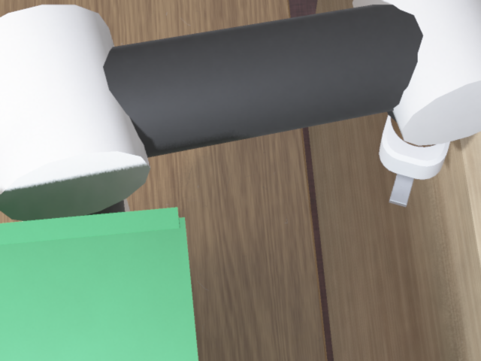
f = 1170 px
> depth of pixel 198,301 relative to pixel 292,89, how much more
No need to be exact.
38 cm
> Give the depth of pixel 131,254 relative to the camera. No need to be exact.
64 cm
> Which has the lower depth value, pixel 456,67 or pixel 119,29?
pixel 456,67
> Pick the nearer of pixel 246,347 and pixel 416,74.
pixel 416,74
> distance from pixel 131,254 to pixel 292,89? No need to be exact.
17 cm
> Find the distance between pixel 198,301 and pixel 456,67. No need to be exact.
45 cm
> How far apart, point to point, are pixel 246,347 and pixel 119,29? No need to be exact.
37 cm
